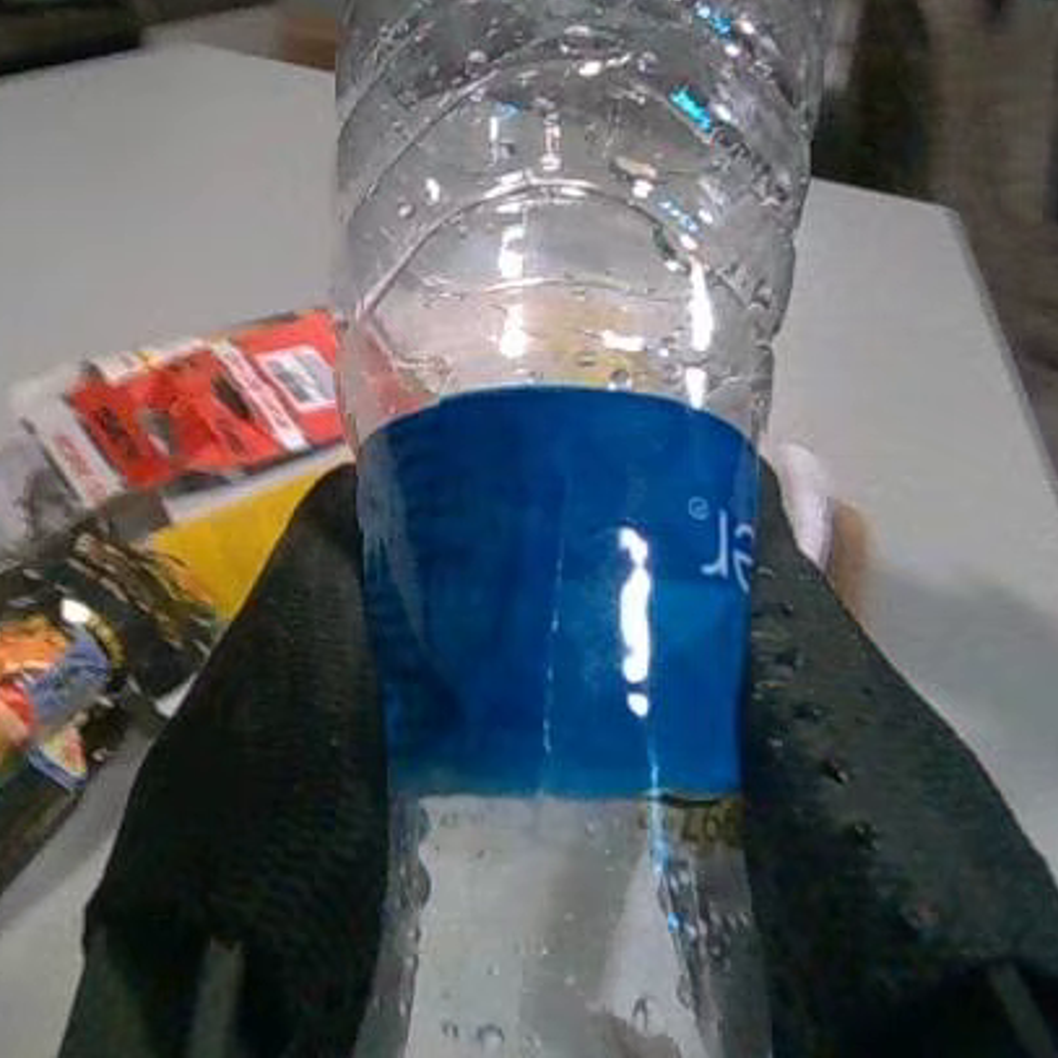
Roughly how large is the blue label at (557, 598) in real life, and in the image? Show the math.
True span: about 2.4 cm
Edge pixels: (557, 388), (557, 794)
Apparent span = 794 - 388 = 406 px
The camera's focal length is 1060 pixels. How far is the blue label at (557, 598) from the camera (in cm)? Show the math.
Distance = focal length * true span / apparent span = 1060 * 2.4 / 406 = 6.3 cm
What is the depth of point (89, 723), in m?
0.23
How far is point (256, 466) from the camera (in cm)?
27.8
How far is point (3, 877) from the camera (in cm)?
20.8
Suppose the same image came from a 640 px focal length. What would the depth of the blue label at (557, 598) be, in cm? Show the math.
Distance = focal length * true span / apparent span = 640 * 2.4 / 406 = 3.8 cm
